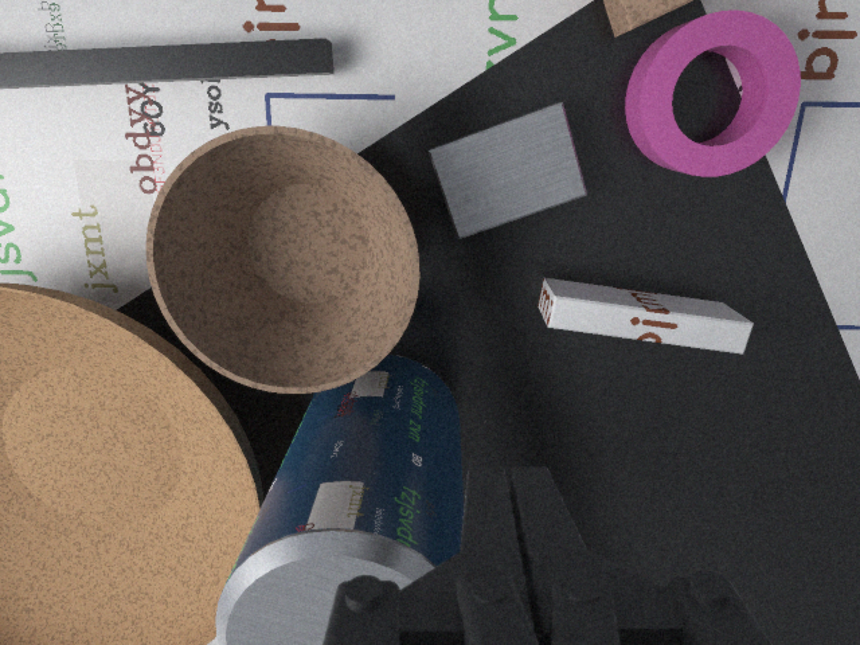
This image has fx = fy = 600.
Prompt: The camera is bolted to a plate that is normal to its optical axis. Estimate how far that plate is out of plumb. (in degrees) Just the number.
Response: 71

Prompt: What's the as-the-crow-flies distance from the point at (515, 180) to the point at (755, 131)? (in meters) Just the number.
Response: 0.083

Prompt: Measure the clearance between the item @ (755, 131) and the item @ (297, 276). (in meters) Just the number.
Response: 0.088

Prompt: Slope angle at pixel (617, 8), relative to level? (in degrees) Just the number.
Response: 89

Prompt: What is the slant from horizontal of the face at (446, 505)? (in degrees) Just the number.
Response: 90

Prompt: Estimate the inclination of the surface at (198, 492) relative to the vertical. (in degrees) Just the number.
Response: 66

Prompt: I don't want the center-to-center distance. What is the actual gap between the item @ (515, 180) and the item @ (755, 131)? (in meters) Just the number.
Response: 0.023

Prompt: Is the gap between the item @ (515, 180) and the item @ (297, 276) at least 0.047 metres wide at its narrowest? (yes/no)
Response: no

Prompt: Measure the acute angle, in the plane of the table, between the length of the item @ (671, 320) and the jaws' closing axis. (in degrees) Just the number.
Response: 10

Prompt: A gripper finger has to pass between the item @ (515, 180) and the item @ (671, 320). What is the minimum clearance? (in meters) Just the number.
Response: 0.028

